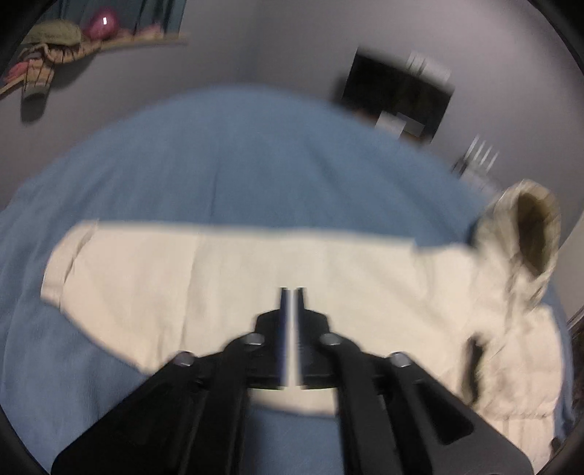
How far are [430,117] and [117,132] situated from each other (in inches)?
68.71

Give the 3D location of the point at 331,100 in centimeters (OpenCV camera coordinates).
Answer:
(30.5, -111.3, 151.5)

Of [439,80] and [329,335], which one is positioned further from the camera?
[439,80]

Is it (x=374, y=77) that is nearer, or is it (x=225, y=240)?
(x=225, y=240)

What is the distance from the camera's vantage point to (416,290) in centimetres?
26.7

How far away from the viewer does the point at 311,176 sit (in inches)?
16.60

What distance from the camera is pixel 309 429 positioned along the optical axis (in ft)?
0.505

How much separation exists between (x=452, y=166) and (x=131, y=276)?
75.92 inches

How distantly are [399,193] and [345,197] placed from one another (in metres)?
0.168

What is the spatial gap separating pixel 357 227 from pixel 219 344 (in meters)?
0.271

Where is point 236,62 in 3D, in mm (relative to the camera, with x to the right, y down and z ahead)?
(-501, -1570, 1474)

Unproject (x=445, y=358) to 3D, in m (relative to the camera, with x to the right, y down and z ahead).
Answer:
(0.185, 0.143, 0.198)

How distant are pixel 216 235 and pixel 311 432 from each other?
0.240 m

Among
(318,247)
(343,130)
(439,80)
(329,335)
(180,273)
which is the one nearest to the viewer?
(329,335)

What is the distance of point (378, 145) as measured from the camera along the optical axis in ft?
2.161

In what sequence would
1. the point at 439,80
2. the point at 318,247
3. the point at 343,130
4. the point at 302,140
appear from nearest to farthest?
the point at 318,247
the point at 302,140
the point at 343,130
the point at 439,80

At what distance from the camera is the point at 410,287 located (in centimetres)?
26.4

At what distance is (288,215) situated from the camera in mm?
332

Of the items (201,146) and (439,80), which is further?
(439,80)

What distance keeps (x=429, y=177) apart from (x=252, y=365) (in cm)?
74.9

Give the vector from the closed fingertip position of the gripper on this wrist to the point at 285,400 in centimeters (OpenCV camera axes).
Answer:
(-0.7, 11.0, 3.6)

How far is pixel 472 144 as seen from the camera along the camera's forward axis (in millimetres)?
1160

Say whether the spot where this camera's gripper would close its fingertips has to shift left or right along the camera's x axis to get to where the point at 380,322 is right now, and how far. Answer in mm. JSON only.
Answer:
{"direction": "right", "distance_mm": 94}

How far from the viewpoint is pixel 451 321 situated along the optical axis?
0.824ft

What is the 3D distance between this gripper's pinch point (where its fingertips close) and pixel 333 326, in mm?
99

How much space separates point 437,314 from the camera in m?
0.250

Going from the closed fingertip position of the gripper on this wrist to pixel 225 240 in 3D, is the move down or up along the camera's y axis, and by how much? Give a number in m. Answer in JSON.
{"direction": "up", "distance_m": 0.035}
